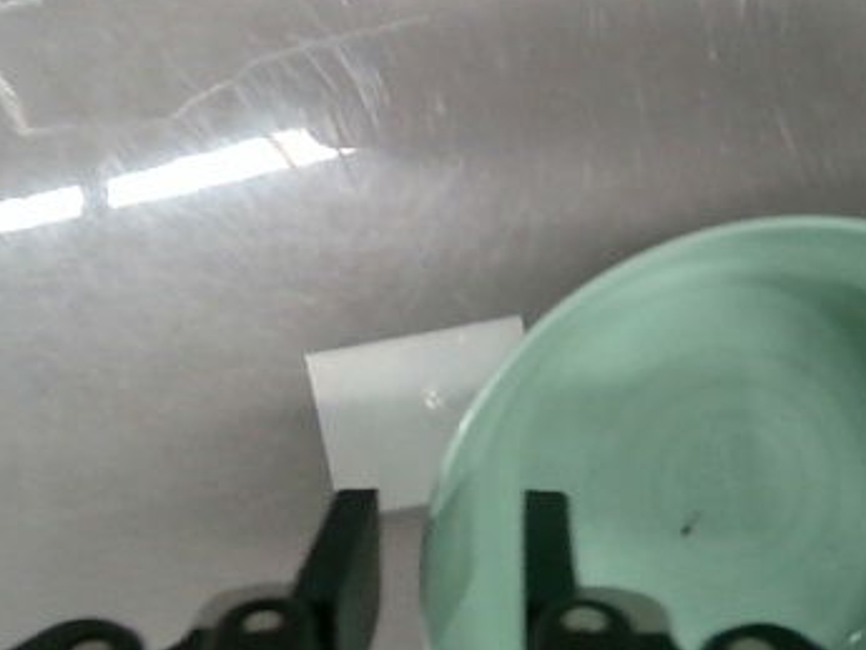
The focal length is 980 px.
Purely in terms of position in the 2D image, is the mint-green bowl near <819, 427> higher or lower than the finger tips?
higher

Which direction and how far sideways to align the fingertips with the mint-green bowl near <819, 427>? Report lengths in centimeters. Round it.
right 8 centimeters

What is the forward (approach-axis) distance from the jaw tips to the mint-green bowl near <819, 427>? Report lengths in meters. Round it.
0.04 meters

